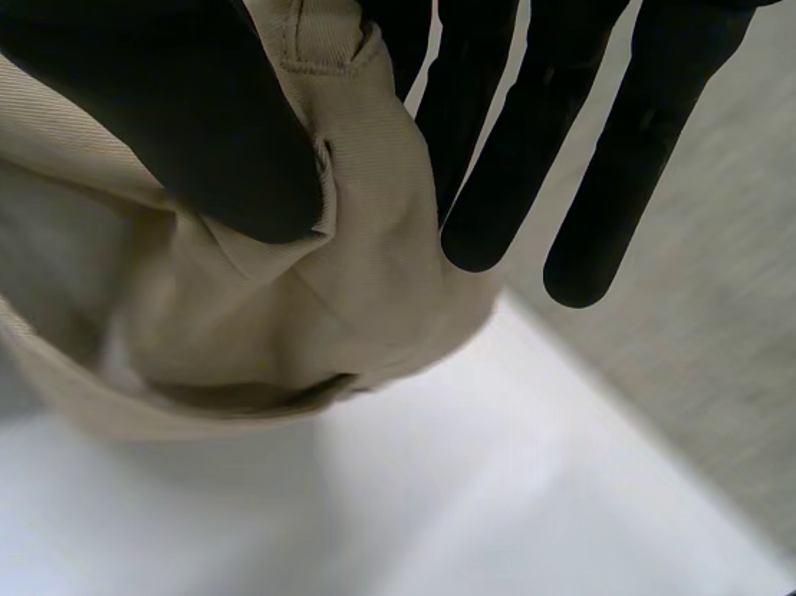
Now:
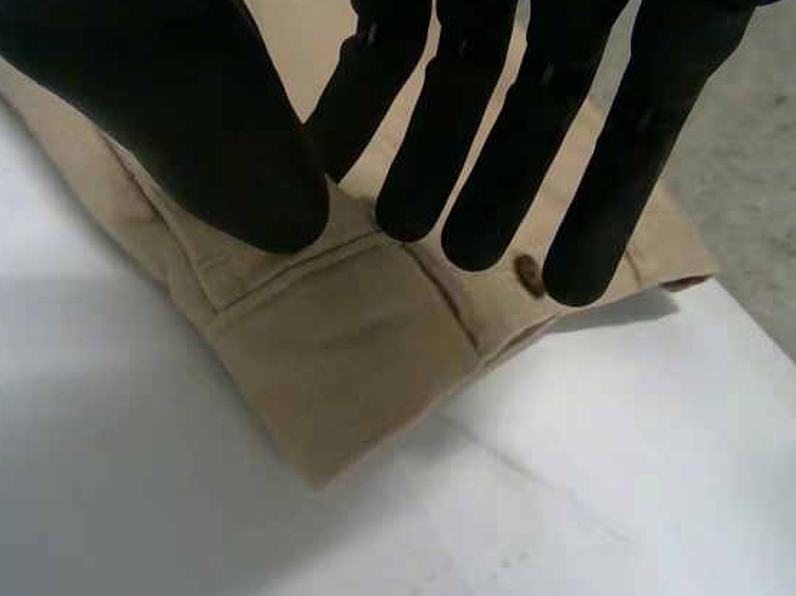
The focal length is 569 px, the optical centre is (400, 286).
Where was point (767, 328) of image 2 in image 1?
[572, 354]
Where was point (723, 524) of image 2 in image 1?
out of view
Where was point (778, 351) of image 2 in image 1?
[576, 377]
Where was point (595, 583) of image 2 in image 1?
out of view
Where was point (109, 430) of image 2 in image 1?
out of view
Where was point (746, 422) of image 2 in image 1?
[488, 491]
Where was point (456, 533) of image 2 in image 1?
out of view
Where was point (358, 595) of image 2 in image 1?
out of view
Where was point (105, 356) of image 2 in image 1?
out of view
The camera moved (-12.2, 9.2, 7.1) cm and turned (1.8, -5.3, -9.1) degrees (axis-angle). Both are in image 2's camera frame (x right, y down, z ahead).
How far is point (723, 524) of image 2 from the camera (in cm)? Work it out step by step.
Match in image 1: out of view, so can't triangulate
Estimated depth ≈ 21.9 cm
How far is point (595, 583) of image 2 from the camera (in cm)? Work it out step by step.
Match in image 1: out of view, so can't triangulate
Estimated depth ≈ 15.4 cm
